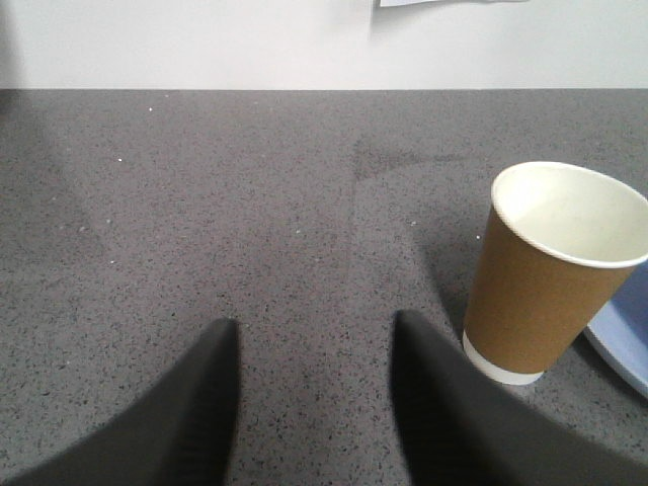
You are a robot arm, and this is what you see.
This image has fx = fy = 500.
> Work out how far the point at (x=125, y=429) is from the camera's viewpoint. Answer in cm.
I'd estimate 7.2 centimeters.
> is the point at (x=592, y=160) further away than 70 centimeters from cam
No.
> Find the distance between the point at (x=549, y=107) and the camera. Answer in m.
0.643 meters or so.
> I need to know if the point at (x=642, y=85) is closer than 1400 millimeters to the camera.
Yes.
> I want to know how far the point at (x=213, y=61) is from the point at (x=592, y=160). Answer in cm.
They're about 46.4 centimeters apart.
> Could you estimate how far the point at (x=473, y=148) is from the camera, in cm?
It's roughly 56.4 centimeters from the lens.
